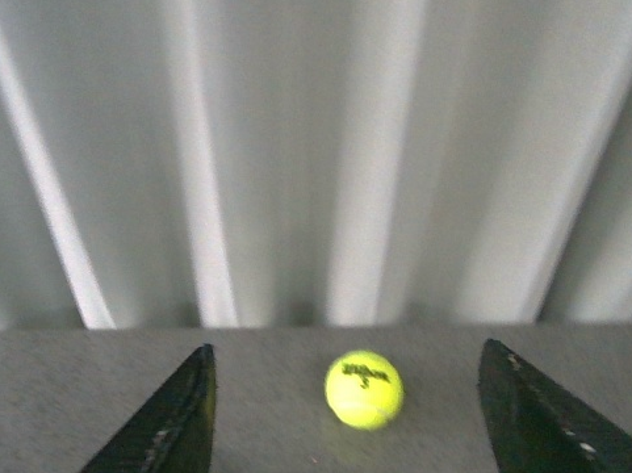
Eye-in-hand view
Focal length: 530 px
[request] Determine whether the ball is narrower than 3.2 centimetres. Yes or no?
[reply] no
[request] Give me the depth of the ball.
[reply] 46.3 centimetres, roughly.
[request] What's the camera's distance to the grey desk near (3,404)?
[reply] The camera is 50.0 centimetres from the grey desk.
